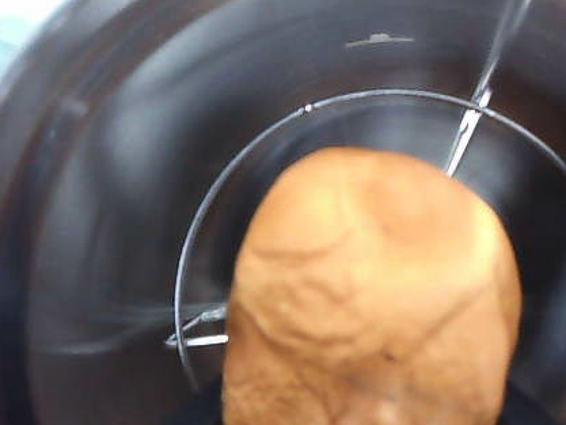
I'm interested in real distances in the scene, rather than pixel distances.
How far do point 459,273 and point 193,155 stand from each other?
0.073 metres

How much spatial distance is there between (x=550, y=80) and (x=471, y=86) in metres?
0.016

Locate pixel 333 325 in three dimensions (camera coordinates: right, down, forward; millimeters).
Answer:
(7, 15, 82)

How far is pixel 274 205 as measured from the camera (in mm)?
90

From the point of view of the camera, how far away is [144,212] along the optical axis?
133 mm

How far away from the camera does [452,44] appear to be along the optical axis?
12.7cm

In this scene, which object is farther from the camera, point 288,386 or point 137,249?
point 137,249

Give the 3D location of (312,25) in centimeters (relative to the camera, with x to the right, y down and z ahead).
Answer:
(0.6, -3.8, 12.6)

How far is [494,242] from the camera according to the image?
8.9cm

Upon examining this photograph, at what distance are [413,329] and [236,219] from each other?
7.7 centimetres

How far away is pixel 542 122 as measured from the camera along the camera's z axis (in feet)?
0.428

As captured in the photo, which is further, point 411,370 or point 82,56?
point 82,56

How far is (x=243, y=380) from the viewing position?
87mm

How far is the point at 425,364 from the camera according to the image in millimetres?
80

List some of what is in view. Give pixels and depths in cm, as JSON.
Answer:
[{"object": "oblong orange-brown potato", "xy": [367, 360], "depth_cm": 8.0}]

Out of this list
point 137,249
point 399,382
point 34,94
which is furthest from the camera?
point 137,249

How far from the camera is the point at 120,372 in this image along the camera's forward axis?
5.09 inches

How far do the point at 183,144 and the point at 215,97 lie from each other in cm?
1.2
